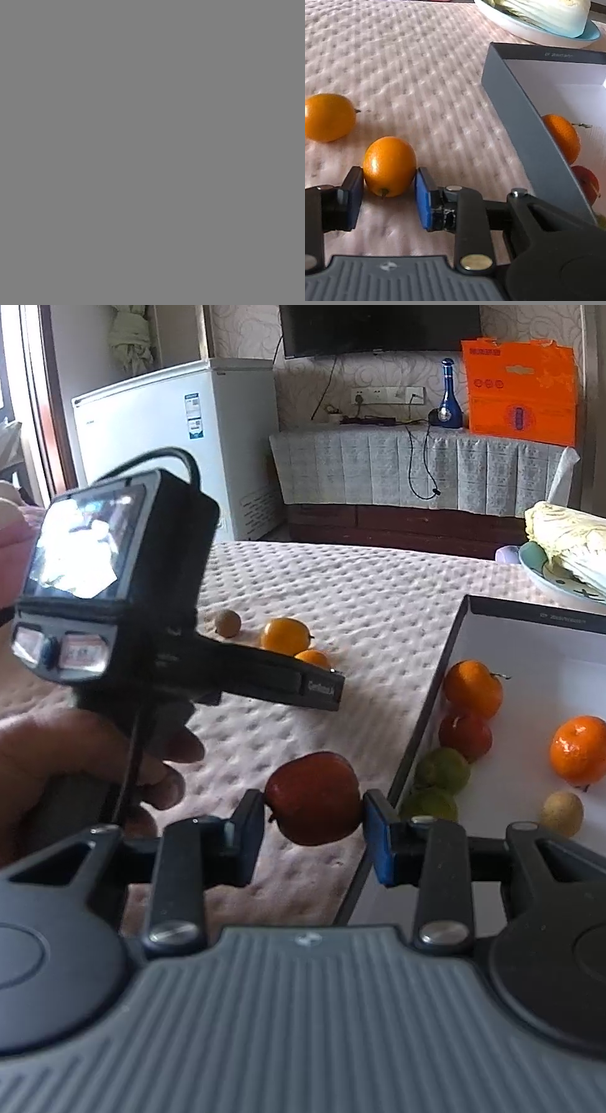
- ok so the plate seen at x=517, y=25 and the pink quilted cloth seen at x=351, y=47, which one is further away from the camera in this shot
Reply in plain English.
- Looking at the plate seen at x=517, y=25 and the pink quilted cloth seen at x=351, y=47, the one further back is the plate.
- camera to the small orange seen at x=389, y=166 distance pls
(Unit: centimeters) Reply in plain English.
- Relative to the camera, the small orange seen at x=389, y=166 sits at a depth of 14.4 cm.
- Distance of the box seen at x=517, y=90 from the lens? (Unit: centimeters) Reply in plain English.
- The distance from the camera to the box seen at x=517, y=90 is 20.4 cm.
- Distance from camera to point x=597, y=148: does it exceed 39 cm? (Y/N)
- N
